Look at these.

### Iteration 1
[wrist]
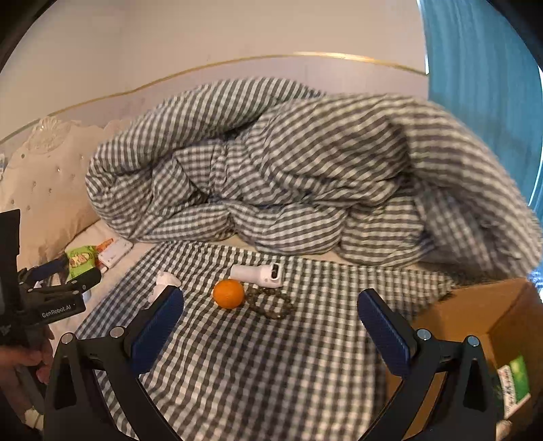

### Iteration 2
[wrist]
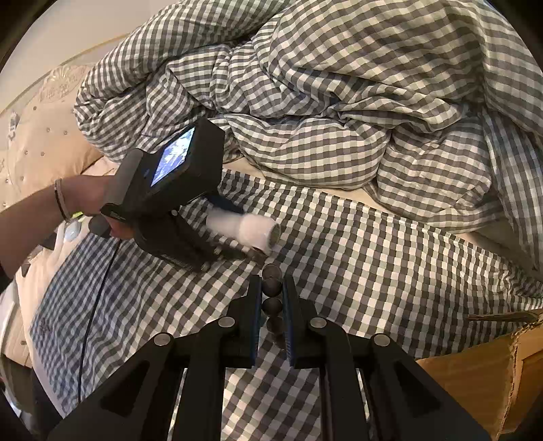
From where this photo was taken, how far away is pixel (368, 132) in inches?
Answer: 9.3 inches.
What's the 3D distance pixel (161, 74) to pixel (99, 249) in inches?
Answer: 14.0 inches.
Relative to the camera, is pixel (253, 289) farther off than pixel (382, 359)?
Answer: Yes.
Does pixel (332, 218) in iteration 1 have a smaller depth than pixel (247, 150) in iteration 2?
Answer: No.
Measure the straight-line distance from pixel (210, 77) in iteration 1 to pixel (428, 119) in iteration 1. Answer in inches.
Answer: 51.0 inches.
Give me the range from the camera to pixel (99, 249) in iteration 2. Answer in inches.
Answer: 11.2 inches.
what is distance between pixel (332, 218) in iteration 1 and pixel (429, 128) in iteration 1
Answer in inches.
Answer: 10.0 inches.
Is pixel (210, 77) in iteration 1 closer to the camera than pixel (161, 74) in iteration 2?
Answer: No.
